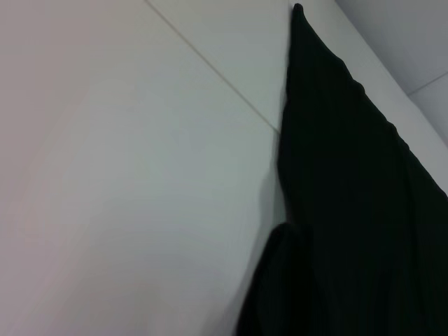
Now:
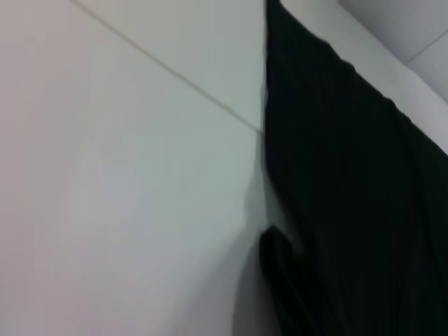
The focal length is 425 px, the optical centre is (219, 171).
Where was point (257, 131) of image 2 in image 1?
[274, 130]
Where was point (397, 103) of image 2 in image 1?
[397, 129]
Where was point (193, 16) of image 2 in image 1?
[227, 14]
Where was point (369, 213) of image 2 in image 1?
[366, 225]
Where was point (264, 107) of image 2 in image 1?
[282, 110]
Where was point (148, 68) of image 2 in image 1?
[185, 55]
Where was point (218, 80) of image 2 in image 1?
[245, 78]
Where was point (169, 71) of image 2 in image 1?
[202, 62]
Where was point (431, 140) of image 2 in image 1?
[425, 169]
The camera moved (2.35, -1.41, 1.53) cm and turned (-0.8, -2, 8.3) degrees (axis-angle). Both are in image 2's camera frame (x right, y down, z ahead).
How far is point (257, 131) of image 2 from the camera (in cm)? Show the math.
Same point in image 1: (274, 130)
Lens distortion: small
With the camera's turn undone = (274, 130) rotated by (0.8, 2, -8.3) degrees = (282, 115)
Parallax in x = 282 - 257 = 25 px
Pixels from centre = 282 - 219 = 63 px
Depth = (focal length * move right - pixels from centre * move ahead) / parallax = (425 * 2.35 - 63 * 1.53) / 25 = (998.75 - 96.39) / 25 = 902.36 / 25 = 36.1 cm
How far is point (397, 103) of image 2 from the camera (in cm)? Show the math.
Same point in image 1: (397, 129)
Lens distortion: small
With the camera's turn undone = (397, 129) rotated by (0.8, 2, -8.3) degrees = (406, 96)
Parallax in x = 406 - 397 = 9 px, too small to triangulate
Depth ≈ 70.3 cm
